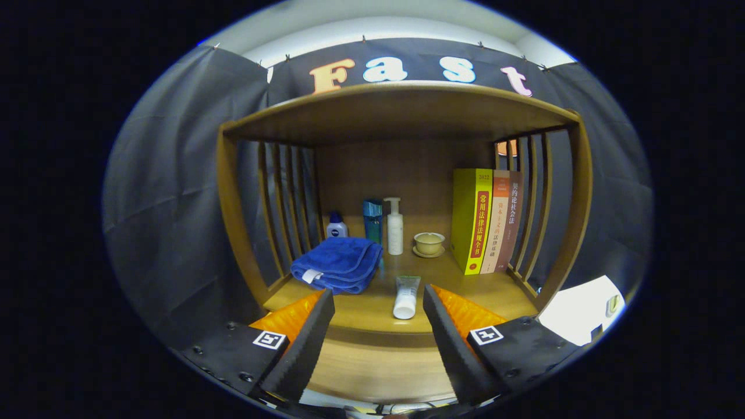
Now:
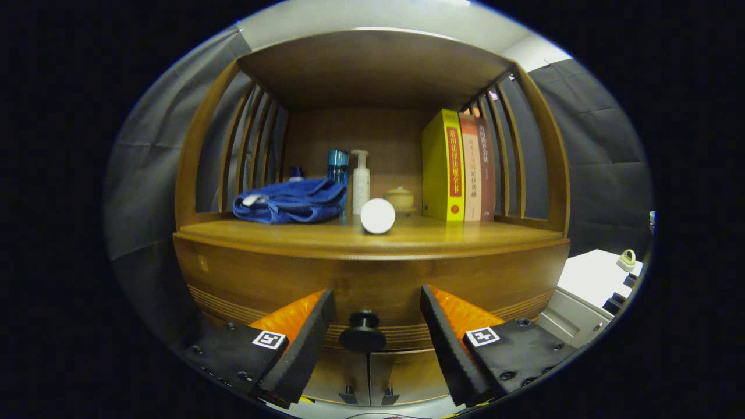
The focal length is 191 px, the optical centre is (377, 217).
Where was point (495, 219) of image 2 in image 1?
[506, 272]
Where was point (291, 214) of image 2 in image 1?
[343, 289]
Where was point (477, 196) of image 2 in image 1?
[495, 255]
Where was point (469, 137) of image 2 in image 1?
[500, 200]
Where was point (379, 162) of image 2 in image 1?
[411, 199]
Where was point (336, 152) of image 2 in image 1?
[371, 204]
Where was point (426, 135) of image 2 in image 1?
[457, 180]
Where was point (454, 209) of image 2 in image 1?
[472, 267]
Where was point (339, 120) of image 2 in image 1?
[369, 157]
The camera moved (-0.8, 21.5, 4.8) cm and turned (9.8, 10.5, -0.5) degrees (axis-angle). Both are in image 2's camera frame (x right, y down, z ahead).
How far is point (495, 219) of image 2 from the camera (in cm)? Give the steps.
Same point in image 1: (506, 272)
Lens distortion: too large to triangulate
Depth ≈ 35.6 cm
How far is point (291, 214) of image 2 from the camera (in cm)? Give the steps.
Same point in image 1: (343, 289)
Lens distortion: too large to triangulate
Depth ≈ 24.8 cm
